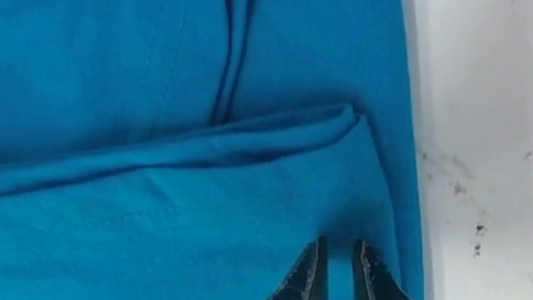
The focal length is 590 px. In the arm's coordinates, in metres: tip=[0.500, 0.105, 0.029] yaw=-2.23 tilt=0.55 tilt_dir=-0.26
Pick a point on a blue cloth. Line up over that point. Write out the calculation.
Blue cloth: at (135, 56)
Going straight down, the gripper lands at: (340, 255)
Error right in the picture ≈ -0.053 m
Error up in the picture ≈ 0.047 m
Picture right, in the arm's axes = (cos(yaw), sin(yaw)) = (cos(-2.23), sin(-2.23)) = (-0.612, -0.790)
Picture up, in the arm's axes = (-sin(yaw), cos(yaw)) = (0.790, -0.612)
Move = error right · picture right + error up · picture up = -0.053 · (-0.612, -0.790) + 0.047 · (0.790, -0.612) = (0.070, 0.013) m
New position = tip + move = (0.500, 0.105) + (0.070, 0.013) = (0.570, 0.118) m
Length of the move = √(0.070² + 0.013²) = 0.071 m
Lined up to begin with (within 0.02 m)? 0.071 ≥ 0.02, so no
